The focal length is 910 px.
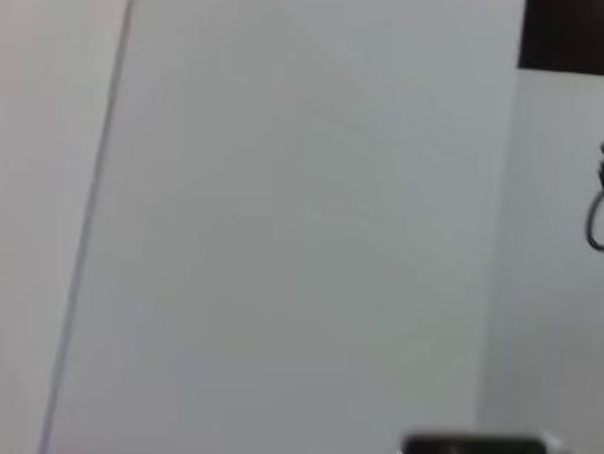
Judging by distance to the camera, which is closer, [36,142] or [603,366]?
[36,142]

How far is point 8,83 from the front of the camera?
710 mm

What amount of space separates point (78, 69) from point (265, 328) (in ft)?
0.94

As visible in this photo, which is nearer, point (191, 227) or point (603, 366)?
point (191, 227)

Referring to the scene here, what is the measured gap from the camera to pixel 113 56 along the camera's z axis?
0.88m

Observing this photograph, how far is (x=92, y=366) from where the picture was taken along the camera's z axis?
0.80 m

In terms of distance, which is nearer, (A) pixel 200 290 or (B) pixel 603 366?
(A) pixel 200 290

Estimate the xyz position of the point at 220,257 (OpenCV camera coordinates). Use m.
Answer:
(-0.075, 0.028, 0.834)

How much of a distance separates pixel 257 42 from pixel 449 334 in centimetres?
34.0

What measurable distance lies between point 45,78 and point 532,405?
34.76 inches

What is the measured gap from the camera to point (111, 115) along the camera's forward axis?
865 mm

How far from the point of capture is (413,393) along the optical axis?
0.80m

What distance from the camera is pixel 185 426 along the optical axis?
78.8 cm

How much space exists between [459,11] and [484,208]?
0.681 ft

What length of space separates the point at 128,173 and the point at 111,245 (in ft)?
0.23

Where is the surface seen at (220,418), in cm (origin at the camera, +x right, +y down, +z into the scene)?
(-7.1, 16.8, 79.0)

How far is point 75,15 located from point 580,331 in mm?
900

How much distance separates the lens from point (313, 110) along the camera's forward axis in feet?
2.90

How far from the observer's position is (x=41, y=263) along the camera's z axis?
765 millimetres

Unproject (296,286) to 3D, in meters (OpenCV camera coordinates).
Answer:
(-0.005, 0.054, 0.827)

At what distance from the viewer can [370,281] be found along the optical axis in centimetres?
82.8
